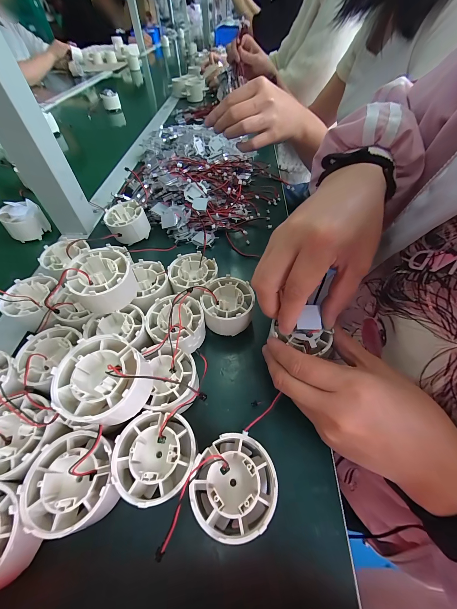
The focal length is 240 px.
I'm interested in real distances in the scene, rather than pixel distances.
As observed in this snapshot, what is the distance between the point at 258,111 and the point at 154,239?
0.206 metres

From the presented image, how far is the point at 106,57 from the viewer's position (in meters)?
1.492

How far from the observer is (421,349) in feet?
0.574

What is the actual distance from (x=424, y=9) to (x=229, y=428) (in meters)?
0.602

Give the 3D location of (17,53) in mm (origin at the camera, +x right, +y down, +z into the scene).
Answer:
(-1297, -1542, 1455)

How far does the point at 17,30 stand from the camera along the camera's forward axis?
1267 millimetres

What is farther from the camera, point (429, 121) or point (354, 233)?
point (429, 121)

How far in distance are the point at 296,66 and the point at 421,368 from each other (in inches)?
32.78

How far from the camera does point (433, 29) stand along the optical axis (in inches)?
13.06

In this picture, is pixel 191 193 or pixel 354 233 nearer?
pixel 354 233

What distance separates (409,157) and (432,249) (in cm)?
10.3

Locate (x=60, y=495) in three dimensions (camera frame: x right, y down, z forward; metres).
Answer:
(-0.103, 0.118, 0.146)

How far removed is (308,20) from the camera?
2.514ft

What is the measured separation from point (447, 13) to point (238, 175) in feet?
1.093

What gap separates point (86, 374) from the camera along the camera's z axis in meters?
0.151

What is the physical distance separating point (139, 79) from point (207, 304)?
1838mm

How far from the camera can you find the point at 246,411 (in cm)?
19.7

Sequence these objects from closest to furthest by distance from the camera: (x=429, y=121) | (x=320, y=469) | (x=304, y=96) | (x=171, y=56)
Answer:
(x=320, y=469)
(x=429, y=121)
(x=304, y=96)
(x=171, y=56)

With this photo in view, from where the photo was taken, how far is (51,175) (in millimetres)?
293

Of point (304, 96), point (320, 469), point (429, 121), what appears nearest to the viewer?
point (320, 469)

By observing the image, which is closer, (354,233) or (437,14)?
(354,233)

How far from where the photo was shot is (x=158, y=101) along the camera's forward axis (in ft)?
6.196

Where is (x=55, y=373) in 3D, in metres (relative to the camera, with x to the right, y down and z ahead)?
(-0.104, 0.041, 0.142)
